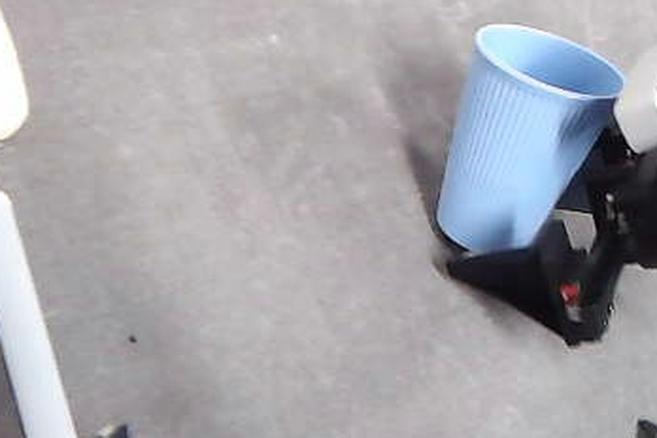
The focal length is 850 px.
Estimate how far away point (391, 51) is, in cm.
56.7
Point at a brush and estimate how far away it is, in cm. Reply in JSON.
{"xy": [10, 301], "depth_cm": 37.0}
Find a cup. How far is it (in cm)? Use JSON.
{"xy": [518, 138], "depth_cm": 43.0}
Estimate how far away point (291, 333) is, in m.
0.44
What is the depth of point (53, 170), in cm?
43.1
